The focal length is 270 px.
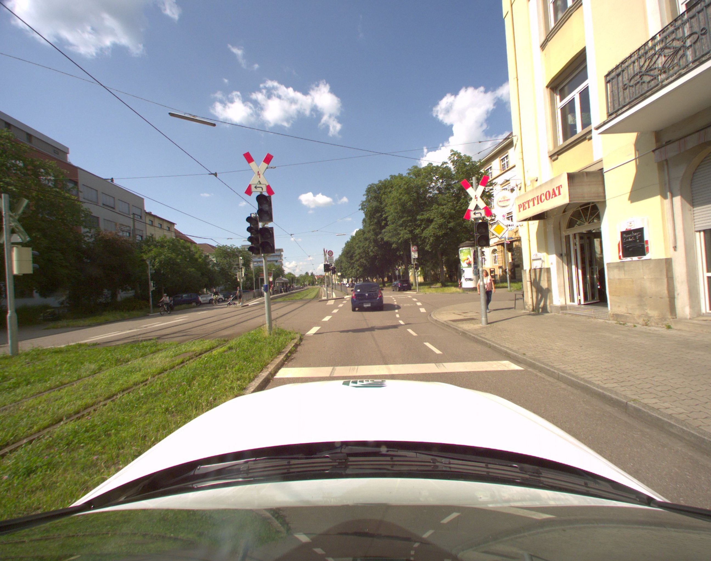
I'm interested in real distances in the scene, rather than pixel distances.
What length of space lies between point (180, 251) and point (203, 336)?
41.2 m

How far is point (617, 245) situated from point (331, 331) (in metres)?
7.88

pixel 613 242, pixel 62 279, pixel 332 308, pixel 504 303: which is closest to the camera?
pixel 613 242

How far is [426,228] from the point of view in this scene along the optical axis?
28.0 metres

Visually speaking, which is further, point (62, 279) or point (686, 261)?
point (62, 279)

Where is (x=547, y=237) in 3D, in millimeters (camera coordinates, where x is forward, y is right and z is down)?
(8916, 6284, -1364)

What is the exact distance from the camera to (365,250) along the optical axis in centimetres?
4110

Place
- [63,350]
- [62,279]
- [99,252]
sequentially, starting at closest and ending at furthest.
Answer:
[63,350], [62,279], [99,252]

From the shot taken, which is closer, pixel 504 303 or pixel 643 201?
pixel 643 201

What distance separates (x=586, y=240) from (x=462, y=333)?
521cm

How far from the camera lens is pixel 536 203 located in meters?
7.88

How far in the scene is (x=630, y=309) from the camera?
626 centimetres

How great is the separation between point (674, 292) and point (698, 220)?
4.74 ft

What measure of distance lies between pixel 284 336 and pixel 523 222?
30.4 ft

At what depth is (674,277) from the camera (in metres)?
5.51

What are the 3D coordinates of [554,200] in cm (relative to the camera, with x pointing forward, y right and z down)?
(719, 524, -209)

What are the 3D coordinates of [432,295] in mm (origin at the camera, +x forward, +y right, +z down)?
(21922, 5967, 1345)

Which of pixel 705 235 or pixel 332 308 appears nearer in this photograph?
pixel 705 235

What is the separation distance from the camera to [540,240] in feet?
29.9

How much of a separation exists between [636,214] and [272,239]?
893 centimetres

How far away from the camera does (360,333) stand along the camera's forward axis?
318 inches

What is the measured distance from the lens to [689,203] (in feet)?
17.5

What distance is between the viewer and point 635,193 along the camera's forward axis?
6026 mm
